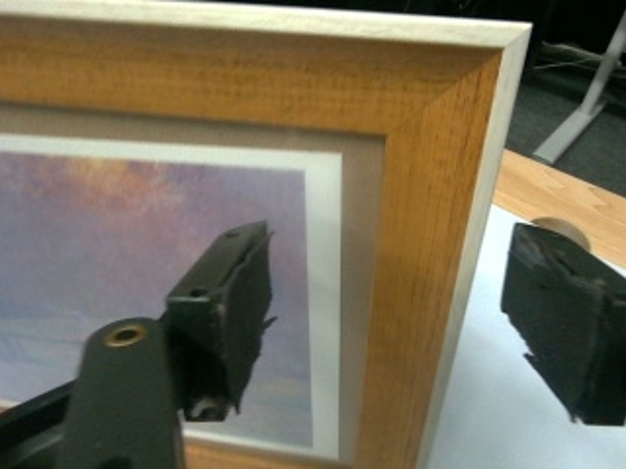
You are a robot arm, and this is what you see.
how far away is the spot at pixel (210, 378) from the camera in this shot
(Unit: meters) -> 0.074 meters.
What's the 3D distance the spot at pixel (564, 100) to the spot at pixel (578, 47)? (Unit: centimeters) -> 34.6 centimeters.
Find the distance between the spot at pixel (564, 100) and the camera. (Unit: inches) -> 60.8 inches.
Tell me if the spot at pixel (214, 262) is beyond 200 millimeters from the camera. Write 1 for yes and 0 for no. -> 0
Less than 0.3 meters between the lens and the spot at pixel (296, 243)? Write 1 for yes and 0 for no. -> 1
